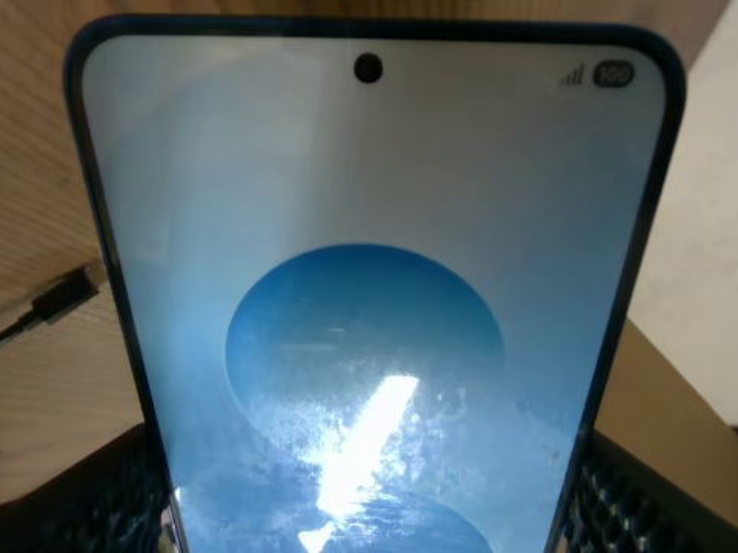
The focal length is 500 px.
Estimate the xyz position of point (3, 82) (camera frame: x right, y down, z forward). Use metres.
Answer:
(-0.096, -0.051, 0.131)

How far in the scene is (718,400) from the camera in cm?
78.8

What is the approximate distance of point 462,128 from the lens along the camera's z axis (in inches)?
2.50

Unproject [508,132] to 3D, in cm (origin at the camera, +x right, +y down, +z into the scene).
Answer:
(1.8, -1.8, 6.3)

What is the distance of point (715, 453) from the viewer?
79.6 cm

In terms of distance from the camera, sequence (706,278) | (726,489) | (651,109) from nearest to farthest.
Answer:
1. (651,109)
2. (706,278)
3. (726,489)

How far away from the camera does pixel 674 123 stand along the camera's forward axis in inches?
2.41

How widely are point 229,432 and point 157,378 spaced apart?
0.050 feet

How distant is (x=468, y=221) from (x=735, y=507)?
966mm

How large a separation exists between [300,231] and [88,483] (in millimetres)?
46

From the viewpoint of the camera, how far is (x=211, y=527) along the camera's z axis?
0.320 feet

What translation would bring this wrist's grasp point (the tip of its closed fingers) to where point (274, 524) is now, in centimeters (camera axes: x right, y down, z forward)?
(-1.8, 1.5, 0.2)

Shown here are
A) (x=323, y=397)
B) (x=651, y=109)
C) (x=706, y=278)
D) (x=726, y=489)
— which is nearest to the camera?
(x=651, y=109)

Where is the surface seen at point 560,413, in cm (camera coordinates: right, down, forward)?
(3.1, 2.2, 8.1)

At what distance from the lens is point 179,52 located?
6.1cm

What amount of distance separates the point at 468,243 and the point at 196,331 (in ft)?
0.14

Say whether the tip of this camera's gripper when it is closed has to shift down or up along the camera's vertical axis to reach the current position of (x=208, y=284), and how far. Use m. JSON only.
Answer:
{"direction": "up", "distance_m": 0.033}

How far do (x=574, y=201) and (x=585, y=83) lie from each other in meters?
0.01

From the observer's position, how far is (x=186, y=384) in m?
0.08

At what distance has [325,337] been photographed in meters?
0.08

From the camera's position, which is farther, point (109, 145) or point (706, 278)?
point (706, 278)

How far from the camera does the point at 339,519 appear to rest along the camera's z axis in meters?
0.10

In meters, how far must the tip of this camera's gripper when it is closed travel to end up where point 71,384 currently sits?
0.24

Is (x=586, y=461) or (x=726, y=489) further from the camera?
(x=726, y=489)

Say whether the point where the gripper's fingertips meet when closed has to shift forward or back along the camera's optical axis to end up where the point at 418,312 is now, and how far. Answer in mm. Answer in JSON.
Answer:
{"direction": "back", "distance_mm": 21}

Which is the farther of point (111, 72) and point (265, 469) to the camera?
point (265, 469)
